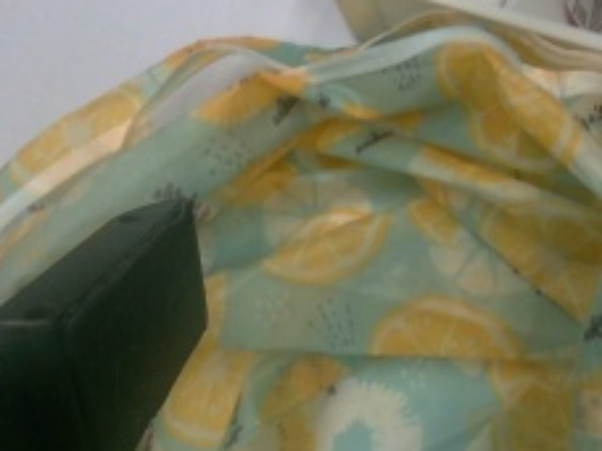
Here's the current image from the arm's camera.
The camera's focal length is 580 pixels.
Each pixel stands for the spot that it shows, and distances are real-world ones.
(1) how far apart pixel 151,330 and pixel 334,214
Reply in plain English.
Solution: Pixel 151,330 and pixel 334,214 are 13.0 cm apart.
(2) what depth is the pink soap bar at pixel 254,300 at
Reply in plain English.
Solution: I can't answer that: there isn't a pink soap bar in the photo.
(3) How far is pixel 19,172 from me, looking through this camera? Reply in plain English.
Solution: The image puts pixel 19,172 at a depth of 22.5 cm.
